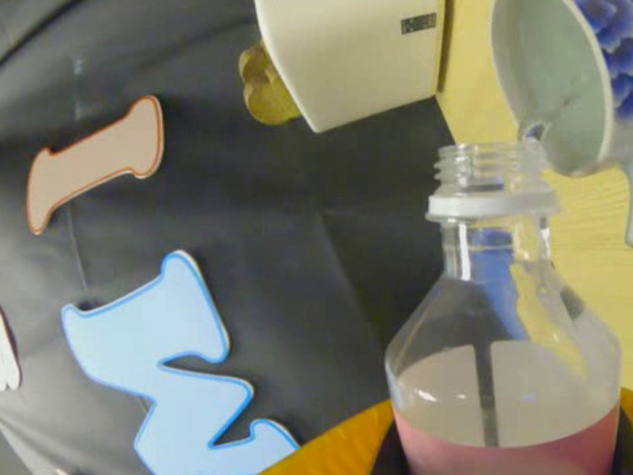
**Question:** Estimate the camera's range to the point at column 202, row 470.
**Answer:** 53.7 cm

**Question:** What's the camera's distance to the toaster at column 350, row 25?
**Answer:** 31.8 cm

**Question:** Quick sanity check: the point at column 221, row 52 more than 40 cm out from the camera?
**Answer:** yes

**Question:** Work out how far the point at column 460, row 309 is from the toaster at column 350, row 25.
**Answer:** 31.3 cm

